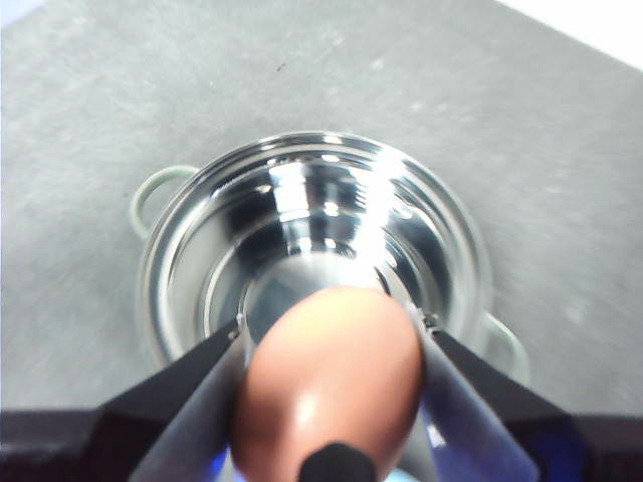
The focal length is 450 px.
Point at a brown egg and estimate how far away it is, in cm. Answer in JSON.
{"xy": [334, 376], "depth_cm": 9.4}
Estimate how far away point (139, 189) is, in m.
0.473
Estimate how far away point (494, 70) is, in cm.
56.3
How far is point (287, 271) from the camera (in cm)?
42.6
